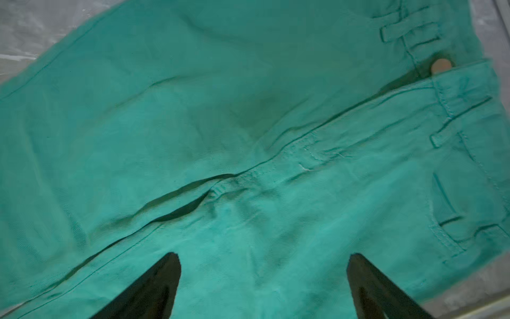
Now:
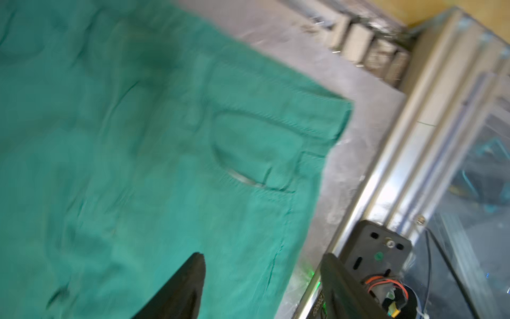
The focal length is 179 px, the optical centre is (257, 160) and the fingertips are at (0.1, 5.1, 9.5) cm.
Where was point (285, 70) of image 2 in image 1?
out of view
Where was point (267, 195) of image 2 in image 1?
[440, 235]
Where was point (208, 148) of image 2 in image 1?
[433, 168]
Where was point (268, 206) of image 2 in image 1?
[435, 245]
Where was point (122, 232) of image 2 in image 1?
[319, 177]
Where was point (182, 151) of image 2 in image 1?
[415, 155]
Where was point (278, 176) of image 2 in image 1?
[462, 228]
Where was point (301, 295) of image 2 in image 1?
out of view
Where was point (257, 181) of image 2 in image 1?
[436, 218]
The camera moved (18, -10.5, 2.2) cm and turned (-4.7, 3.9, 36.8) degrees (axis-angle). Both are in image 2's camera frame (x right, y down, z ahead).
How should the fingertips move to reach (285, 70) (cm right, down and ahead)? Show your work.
Match in image 1: out of view, so can't triangulate
Estimated depth: about 17.0 cm
Right of the camera: about 2.7 cm
Down from the camera: about -8.0 cm
From the fingertips = (right, down, depth) - fingertips = (2.7, -8.0, 17.0) - (0.1, 5.1, 9.5) = (2.6, -13.1, 7.5) cm
Between the fingers? no
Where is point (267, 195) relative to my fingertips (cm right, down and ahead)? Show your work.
Match in image 1: (440, 235)
Lens distortion: small
With the camera's turn undone = (440, 235) rotated by (4.7, -3.9, -36.8) degrees = (420, 104)
Parallax in x = 420 - 267 = 153 px
Pixels from centre = 420 - 257 = 163 px
Depth = (focal length * move right - pixels from centre * move ahead) / parallax = (179 * 18 - 163 * 2.2) / 153 = (3222 - 358.6) / 153 = 2863.4 / 153 = 18.7 cm
Right of the camera: about 1.0 cm
Down from the camera: about 3.5 cm
From the fingertips = (right, down, depth) - fingertips = (1.0, 3.5, 18.7) - (0.1, 5.1, 9.5) = (0.9, -1.6, 9.2) cm
Between the fingers? no
